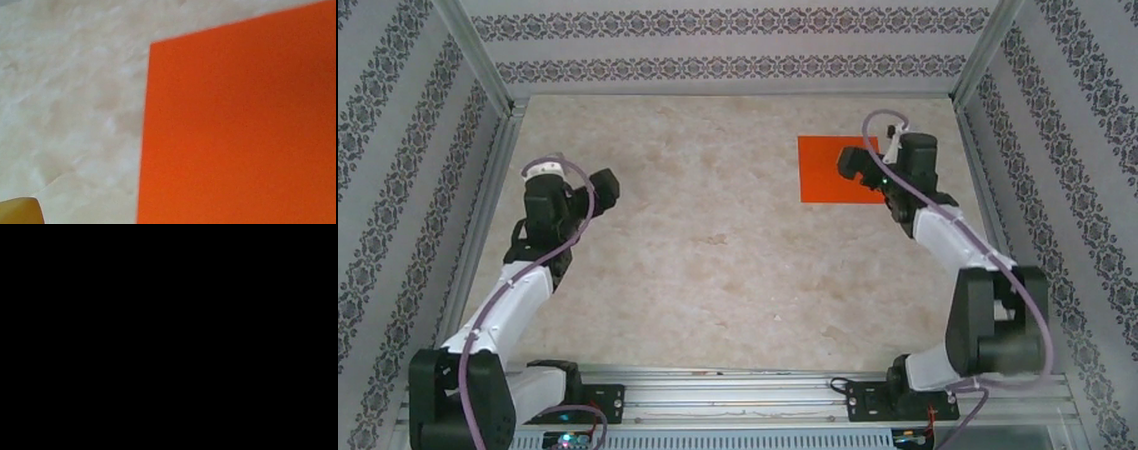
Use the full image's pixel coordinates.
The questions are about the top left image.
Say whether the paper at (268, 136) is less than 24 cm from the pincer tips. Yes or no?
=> Yes
